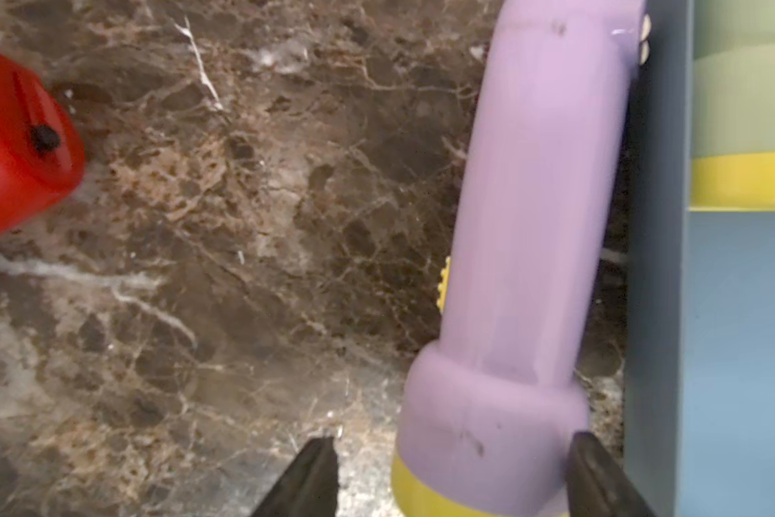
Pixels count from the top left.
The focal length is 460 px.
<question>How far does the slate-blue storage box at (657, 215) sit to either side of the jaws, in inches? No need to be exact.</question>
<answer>2 inches right</answer>
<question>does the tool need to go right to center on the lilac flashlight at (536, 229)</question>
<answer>yep</answer>
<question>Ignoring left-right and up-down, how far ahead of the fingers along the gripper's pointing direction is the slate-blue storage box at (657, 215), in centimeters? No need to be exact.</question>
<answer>around 4 centimeters</answer>
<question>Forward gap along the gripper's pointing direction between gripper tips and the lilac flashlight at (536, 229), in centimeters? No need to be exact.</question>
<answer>around 3 centimeters</answer>
